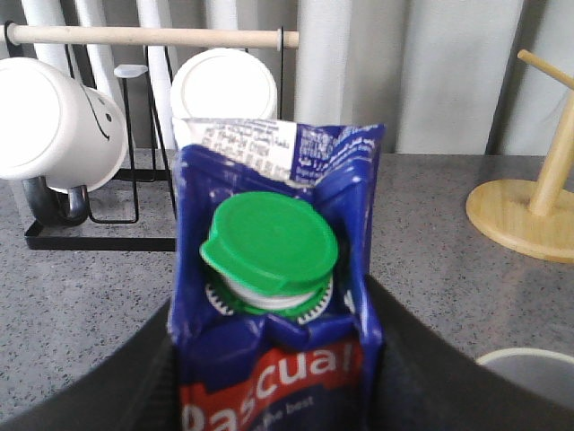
Quick one: pixel (91, 204) or pixel (49, 277), which is farther out from the camera? Answer in a sentence.
Of the two, pixel (49, 277) and pixel (91, 204), the farther is pixel (91, 204).
Work out how far pixel (410, 397) is from the camera's viewpoint. Report lengths in cm. Answer in a sentence.
The depth of pixel (410, 397) is 7.4 cm.
camera to pixel (138, 375) longer than camera to pixel (234, 223)?
no
